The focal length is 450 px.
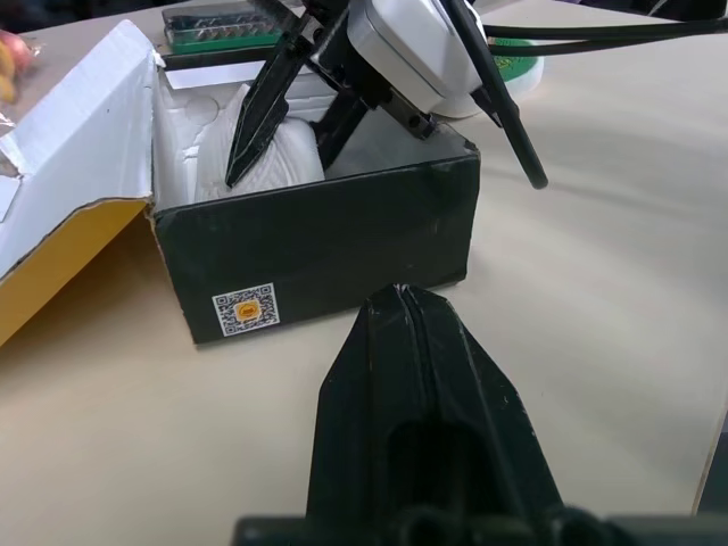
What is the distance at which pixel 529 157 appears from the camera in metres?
0.181

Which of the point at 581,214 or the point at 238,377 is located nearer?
the point at 238,377

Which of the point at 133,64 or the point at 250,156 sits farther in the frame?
the point at 133,64

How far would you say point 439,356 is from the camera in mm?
68

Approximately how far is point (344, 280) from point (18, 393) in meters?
0.141

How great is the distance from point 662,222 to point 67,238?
303 mm

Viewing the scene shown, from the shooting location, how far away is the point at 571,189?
292 millimetres

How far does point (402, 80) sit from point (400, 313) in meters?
0.125

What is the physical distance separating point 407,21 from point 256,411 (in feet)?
0.495

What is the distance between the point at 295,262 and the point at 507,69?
0.996 feet

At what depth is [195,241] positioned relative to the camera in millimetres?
162

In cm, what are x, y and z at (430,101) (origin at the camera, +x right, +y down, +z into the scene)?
(2.7, -7.1, 18.2)

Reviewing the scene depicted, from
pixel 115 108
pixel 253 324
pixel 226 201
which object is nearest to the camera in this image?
pixel 226 201

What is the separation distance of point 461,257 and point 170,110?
215 millimetres

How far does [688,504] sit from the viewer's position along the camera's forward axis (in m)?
0.154

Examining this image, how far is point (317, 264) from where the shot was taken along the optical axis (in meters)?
0.188

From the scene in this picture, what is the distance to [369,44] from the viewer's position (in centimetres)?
15.6

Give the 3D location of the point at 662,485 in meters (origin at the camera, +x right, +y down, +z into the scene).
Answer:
(0.107, 0.075, 0.158)

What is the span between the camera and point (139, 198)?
0.494 ft

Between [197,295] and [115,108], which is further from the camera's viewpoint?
[115,108]

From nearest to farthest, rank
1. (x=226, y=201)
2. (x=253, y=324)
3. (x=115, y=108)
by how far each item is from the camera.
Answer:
(x=226, y=201) → (x=253, y=324) → (x=115, y=108)

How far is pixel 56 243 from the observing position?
141mm

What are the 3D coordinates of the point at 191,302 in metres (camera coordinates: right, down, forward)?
(-0.068, 0.011, 0.177)
